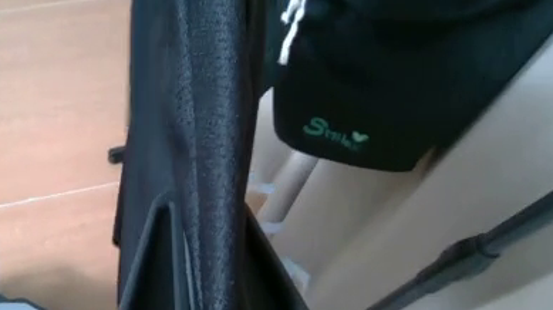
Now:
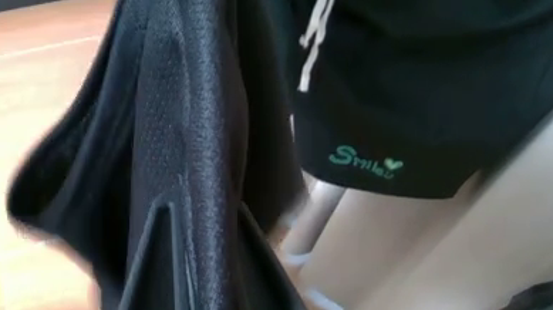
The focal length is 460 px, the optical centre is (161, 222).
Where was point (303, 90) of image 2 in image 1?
[282, 63]
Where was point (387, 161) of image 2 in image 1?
[354, 134]
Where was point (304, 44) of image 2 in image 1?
[285, 21]
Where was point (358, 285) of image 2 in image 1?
[327, 251]
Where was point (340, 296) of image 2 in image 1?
[308, 263]
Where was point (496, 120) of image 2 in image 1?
[450, 100]
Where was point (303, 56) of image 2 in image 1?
[284, 31]
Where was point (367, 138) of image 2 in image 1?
[338, 112]
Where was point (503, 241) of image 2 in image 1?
[452, 211]
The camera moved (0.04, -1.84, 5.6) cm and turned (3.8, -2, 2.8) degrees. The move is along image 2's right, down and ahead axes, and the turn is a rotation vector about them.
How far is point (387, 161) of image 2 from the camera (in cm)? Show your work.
In image 1: (354, 134)
Lens distortion: small
Without the rotation = (354, 134) rotated by (-3.8, 2, -2.8) degrees = (367, 154)
Parallax in x = 367 - 387 = -20 px
Pixels from centre = 367 - 161 = 206 px
Depth = (focal length * move right - pixels from centre * move ahead) / parallax = (460 * 0.04 - 206 * 5.6) / (-20) = (18.4 - 1153.6) / (-20) = -1135.2 / (-20) = 56.8 cm
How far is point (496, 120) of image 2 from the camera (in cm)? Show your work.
In image 1: (450, 100)
Lens distortion: too large to triangulate
Estimated depth ≈ 48.2 cm
